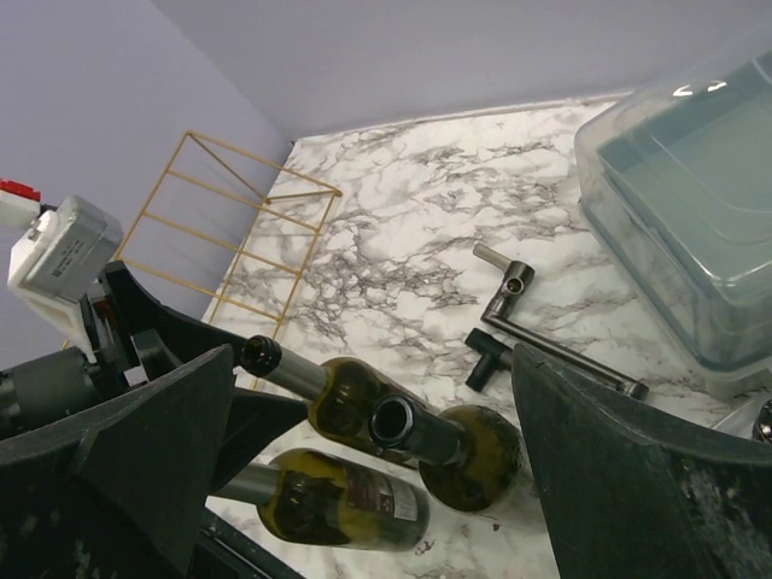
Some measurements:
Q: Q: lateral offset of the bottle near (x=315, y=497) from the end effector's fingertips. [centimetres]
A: Left by 5.3cm.
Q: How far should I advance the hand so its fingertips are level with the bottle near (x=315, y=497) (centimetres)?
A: 3.7cm.
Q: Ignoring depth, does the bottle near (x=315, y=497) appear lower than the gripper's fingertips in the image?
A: Yes.
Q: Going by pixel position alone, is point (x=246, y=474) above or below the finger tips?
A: Below.
